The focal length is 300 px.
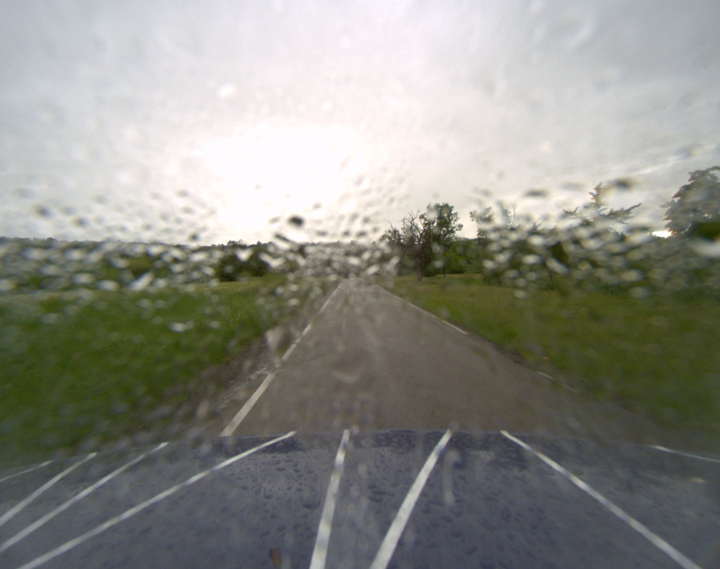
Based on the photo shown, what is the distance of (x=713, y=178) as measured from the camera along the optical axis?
70.0 feet

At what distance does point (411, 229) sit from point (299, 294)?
21.4m

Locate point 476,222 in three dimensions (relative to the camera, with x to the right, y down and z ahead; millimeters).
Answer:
(11565, -6206, 30718)

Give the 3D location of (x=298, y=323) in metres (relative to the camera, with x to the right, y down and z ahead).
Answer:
(-2.25, 1.41, 10.97)

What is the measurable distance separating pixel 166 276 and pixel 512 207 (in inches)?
2791

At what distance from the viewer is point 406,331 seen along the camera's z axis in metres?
9.74

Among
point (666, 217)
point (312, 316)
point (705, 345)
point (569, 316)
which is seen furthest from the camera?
point (666, 217)

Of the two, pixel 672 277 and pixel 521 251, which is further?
pixel 521 251

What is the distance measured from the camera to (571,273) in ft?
93.1

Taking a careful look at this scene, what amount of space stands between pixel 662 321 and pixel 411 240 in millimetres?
28806

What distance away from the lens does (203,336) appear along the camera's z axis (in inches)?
251

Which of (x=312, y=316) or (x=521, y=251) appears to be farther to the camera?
(x=521, y=251)

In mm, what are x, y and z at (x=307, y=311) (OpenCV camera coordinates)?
(-2544, 1263, 14403)

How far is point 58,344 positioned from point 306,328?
19.1 feet

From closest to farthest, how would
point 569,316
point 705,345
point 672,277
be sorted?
point 705,345, point 569,316, point 672,277

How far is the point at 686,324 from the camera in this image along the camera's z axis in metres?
9.19

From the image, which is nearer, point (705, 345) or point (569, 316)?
point (705, 345)

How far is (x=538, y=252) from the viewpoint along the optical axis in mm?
31684

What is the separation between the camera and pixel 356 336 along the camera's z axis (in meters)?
9.17

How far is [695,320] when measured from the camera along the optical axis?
9662 millimetres

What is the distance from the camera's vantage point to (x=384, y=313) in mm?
14352

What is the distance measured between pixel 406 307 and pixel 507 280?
15345 mm

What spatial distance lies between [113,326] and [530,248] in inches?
1224
